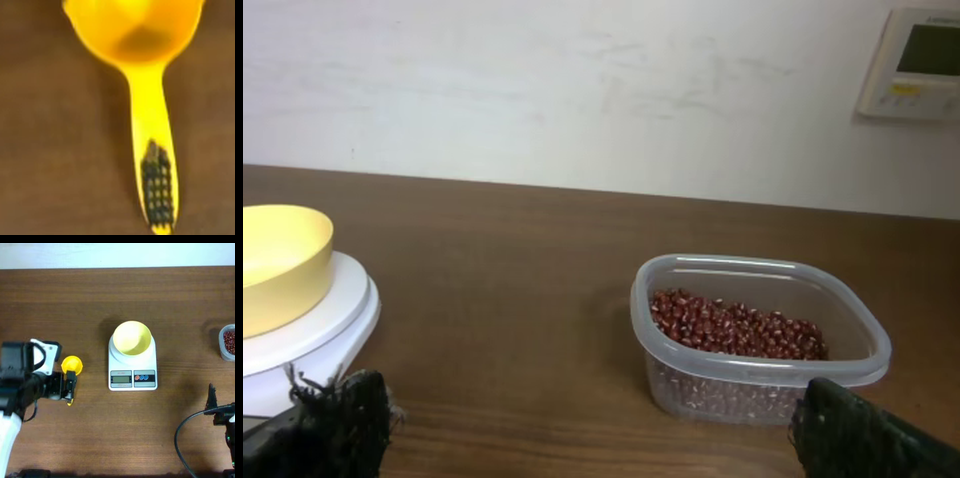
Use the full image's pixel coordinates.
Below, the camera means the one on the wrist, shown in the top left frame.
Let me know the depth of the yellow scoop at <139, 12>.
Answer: Roughly 25.7 centimeters
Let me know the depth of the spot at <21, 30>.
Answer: Roughly 26.6 centimeters
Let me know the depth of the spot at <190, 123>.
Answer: Roughly 26.2 centimeters
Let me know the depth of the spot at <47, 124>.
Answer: Roughly 26.5 centimeters
